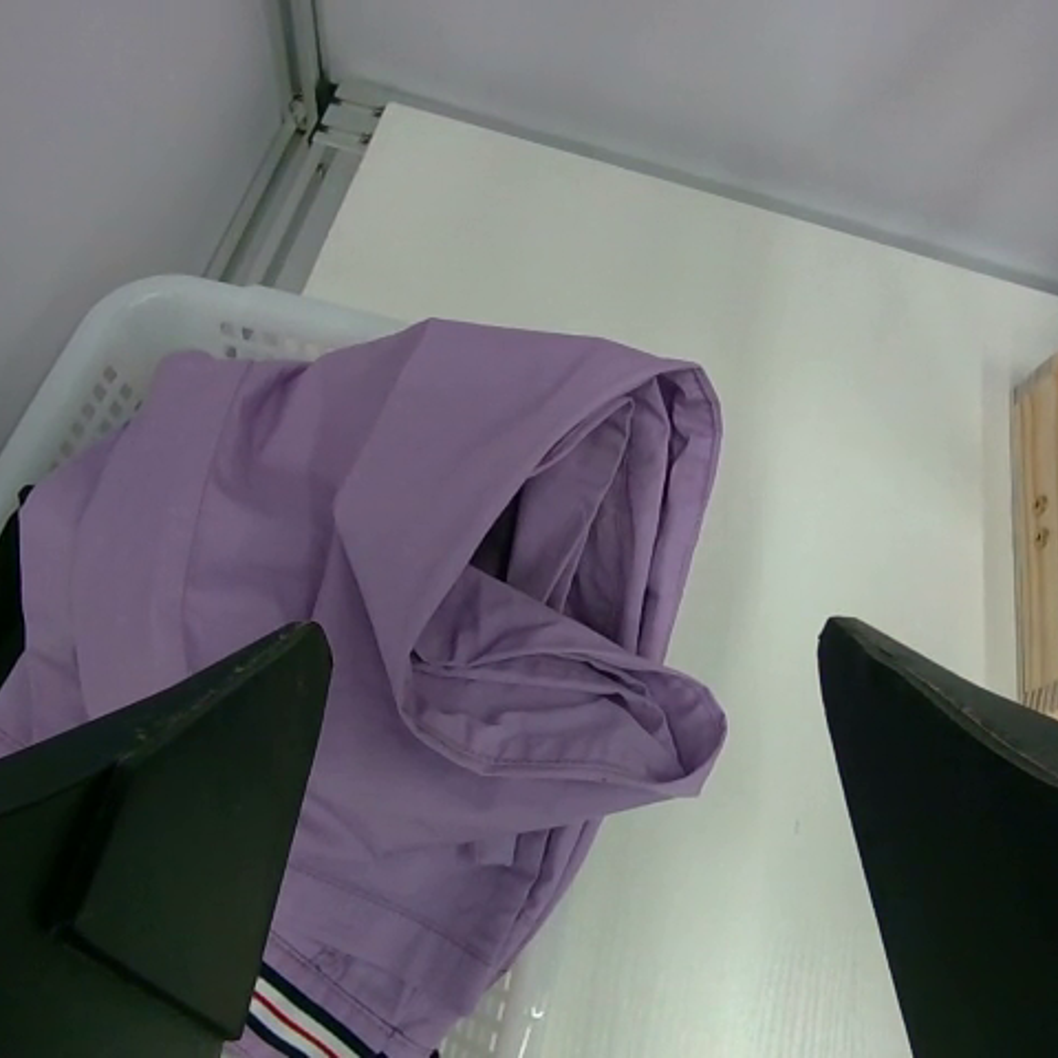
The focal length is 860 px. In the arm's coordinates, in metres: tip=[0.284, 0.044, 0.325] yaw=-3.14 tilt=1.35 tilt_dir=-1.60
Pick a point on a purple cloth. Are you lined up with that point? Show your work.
Purple cloth: at (505, 710)
Where the gripper would land, going straight down: (502, 789)
Gap right in the picture: about -0.001 m
Gap up in the picture: about 0.023 m
Picture right, in the arm's axes = (cos(yaw), sin(yaw)) = (cos(-3.14), sin(-3.14)) = (-1.000, -0.002)
Picture up, in the arm's axes = (-sin(yaw), cos(yaw)) = (0.002, -1.000)
Move = gap right * picture right + gap up * picture up = -0.001 * (-1.000, -0.002) + 0.023 * (0.002, -1.000) = (0.001, -0.023) m
New position = tip + move = (0.284, 0.044) + (0.001, -0.023) = (0.285, 0.021) m
Distance to move = sqrt(0.001^2 + (-0.023)^2) = 0.023 m
Lined up (within 0.02 m)? 0.023 >= 0.02, so no
